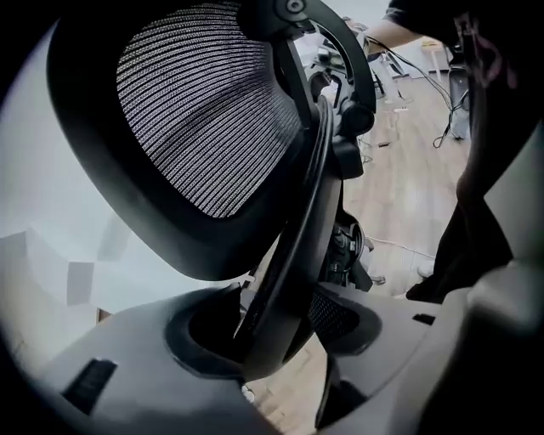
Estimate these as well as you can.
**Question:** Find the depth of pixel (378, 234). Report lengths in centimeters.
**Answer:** 83 centimeters

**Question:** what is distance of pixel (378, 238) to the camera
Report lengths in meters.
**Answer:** 0.82 meters

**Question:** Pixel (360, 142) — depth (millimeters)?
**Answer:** 1217 millimeters

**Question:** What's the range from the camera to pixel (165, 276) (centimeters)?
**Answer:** 89 centimeters

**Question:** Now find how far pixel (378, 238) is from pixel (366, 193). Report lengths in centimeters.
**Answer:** 46 centimeters

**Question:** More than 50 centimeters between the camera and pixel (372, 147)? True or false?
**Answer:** true

